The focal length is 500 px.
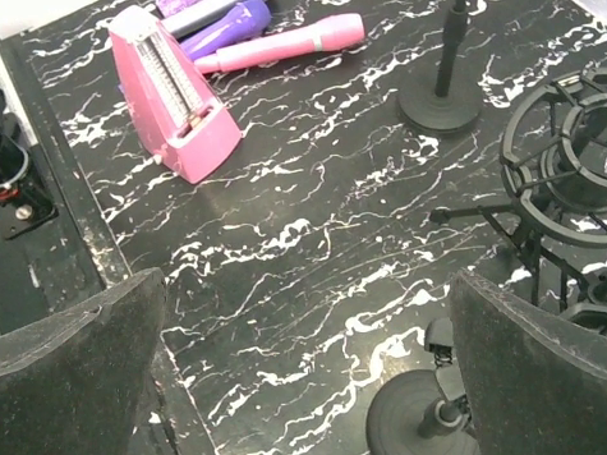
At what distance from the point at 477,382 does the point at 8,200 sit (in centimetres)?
66.1

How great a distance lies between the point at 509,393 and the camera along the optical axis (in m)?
0.105

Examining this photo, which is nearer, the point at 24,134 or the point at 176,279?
the point at 176,279

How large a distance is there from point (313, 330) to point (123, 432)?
41.4 centimetres

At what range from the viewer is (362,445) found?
47.2cm

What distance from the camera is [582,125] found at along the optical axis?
269mm

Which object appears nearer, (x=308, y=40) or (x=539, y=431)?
(x=539, y=431)

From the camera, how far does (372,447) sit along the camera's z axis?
46.2 centimetres

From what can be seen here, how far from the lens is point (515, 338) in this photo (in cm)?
10.1

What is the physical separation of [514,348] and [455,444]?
1.296 feet

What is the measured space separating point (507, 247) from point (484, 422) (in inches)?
18.14

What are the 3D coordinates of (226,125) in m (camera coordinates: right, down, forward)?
(-0.093, -0.124, 0.608)

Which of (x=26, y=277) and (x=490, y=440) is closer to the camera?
(x=490, y=440)

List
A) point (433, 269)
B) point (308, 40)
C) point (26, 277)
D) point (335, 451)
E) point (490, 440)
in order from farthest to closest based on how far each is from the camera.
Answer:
point (308, 40), point (26, 277), point (433, 269), point (335, 451), point (490, 440)

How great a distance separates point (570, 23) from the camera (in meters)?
0.677

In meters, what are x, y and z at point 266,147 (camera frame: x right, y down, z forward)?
(-0.047, -0.101, 0.634)

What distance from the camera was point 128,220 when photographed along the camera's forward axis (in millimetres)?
608

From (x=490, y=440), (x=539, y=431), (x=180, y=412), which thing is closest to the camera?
(x=539, y=431)

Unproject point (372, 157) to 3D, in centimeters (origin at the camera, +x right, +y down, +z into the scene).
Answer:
(8.5, -8.5, 61.1)

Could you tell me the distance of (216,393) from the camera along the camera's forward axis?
1.665ft

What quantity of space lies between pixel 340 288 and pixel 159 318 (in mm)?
406

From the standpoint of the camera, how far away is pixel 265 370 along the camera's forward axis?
513mm

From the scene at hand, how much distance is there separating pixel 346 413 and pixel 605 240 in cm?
31.7
